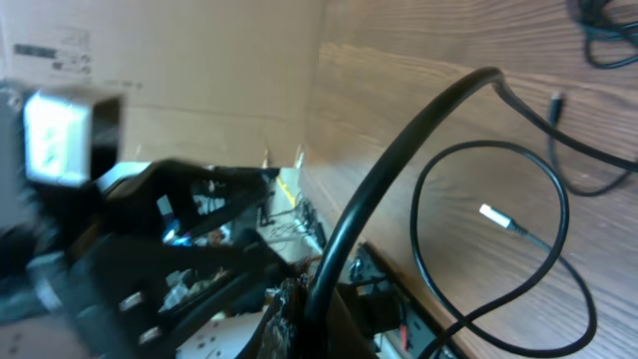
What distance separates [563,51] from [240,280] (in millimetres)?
388

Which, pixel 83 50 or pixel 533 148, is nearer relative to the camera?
pixel 533 148

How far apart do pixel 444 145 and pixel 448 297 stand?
8.85 inches

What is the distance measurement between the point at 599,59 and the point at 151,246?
40.6 cm

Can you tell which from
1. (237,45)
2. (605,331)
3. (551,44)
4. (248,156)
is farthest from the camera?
(248,156)

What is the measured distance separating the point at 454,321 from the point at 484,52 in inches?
14.62

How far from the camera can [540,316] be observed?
0.35 metres

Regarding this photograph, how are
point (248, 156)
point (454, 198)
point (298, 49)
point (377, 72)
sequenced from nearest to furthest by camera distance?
point (454, 198), point (377, 72), point (298, 49), point (248, 156)

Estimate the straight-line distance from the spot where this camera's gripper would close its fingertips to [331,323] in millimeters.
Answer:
29

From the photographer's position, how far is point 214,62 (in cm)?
78.2

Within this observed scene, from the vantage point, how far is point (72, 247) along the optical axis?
0.479 ft

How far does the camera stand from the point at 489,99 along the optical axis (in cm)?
41.0

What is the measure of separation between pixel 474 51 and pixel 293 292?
45.9cm

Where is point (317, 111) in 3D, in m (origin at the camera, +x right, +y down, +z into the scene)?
(0.004, -0.181, 0.884)

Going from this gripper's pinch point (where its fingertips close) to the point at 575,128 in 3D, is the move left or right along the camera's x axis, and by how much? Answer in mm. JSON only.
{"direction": "right", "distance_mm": 263}

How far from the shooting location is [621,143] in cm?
29.1

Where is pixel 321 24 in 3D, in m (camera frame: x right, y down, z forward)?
(0.014, -0.403, 0.847)

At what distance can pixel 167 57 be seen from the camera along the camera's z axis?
0.74 m

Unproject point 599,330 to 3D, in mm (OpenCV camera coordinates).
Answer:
(270, 146, 306)

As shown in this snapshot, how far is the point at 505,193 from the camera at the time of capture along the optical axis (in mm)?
391

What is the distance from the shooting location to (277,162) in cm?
98.1

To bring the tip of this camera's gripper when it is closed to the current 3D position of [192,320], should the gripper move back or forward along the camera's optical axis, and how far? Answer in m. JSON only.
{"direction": "forward", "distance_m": 0.058}

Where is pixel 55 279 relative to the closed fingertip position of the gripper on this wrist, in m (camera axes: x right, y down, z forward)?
(-0.114, 0.010, 0.045)

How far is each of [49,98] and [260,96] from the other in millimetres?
745

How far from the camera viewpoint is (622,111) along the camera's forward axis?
0.29 metres

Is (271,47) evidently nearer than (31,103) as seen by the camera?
No
